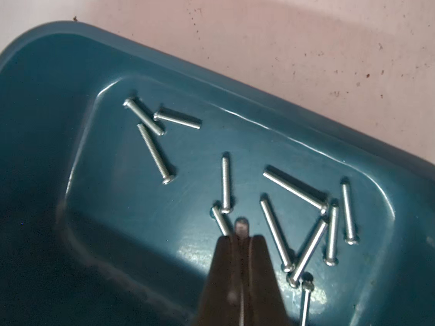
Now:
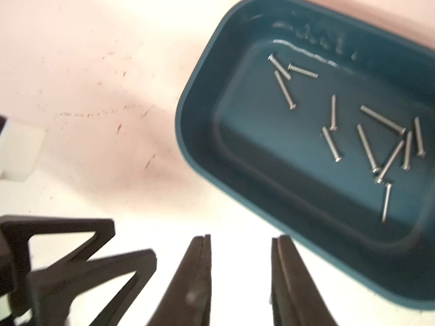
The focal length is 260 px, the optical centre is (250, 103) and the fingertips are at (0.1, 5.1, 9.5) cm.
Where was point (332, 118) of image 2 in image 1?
[224, 194]
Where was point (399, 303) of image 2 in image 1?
out of view
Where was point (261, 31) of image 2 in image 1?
[102, 62]
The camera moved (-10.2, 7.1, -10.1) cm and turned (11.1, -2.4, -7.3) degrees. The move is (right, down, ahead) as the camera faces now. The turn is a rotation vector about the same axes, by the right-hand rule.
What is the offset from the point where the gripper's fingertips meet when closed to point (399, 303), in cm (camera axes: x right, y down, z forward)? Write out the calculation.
Same point in image 1: out of view, so can't triangulate
Depth ~ 16.8 cm
Right of the camera ~ 9.7 cm
Down from the camera ~ 12.1 cm
From the fingertips = (right, down, depth) - fingertips = (9.7, 12.1, 16.8) - (0.1, 5.1, 9.5) = (9.6, 7.0, 7.3) cm
Between the fingers? no
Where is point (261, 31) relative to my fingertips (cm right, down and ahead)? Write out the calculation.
Same point in image 1: (102, 62)
Lens distortion: small
With the camera's turn undone = (102, 62) rotated by (-11.1, 2.4, 7.3) degrees = (122, 96)
Parallax in x = 122 - 261 = -139 px
Pixels from centre = 122 - 250 = -128 px
Depth = (focal length * move right - pixels from centre * move ahead) / parallax = (260 * (-10.2) - (-128) * (-10.1)) / (-139) = (-2652 - 1292.8) / (-139) = -3944.8 / (-139) = 28.4 cm
Right of the camera ~ 1.2 cm
Down from the camera ~ -7.3 cm
From the fingertips = (right, down, depth) - fingertips = (1.2, -7.3, 28.4) - (0.1, 5.1, 9.5) = (1.1, -12.4, 18.9) cm
Between the fingers? no
